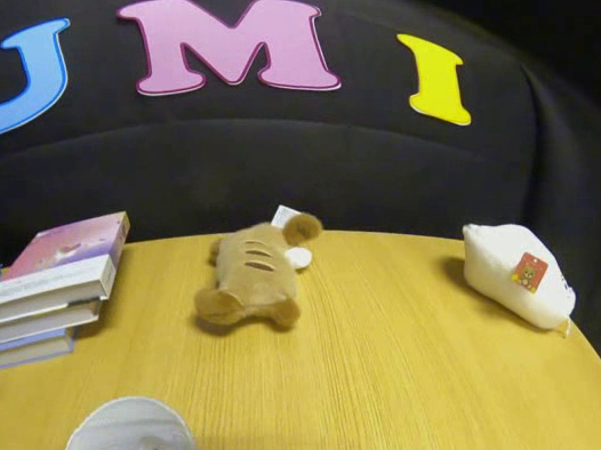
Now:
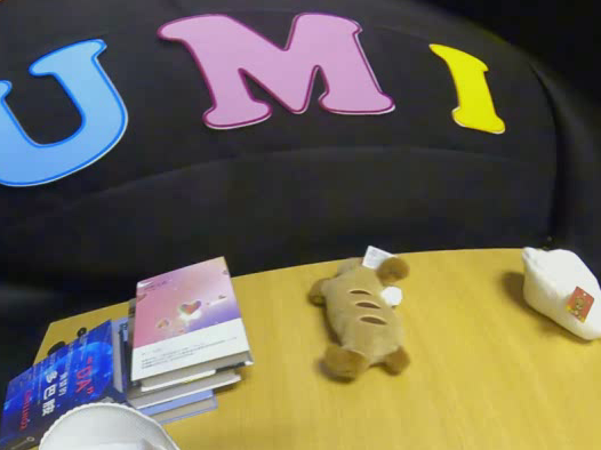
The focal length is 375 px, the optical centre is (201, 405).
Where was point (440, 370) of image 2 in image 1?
[340, 332]
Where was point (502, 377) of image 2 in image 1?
[423, 346]
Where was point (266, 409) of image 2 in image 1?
[120, 354]
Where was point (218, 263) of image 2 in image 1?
[118, 216]
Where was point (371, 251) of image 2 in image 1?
[281, 211]
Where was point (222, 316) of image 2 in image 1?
[92, 254]
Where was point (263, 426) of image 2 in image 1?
[109, 374]
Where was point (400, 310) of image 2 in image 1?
[307, 273]
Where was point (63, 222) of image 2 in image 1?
out of view
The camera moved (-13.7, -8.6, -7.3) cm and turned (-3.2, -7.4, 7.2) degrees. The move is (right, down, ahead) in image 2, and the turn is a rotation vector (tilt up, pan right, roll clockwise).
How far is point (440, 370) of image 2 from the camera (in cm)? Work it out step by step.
Match in image 1: (340, 332)
Lens distortion: too large to triangulate
Estimated depth ~ 44.8 cm
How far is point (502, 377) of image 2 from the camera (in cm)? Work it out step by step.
Match in image 1: (423, 346)
Lens distortion: too large to triangulate
Estimated depth ~ 40.3 cm
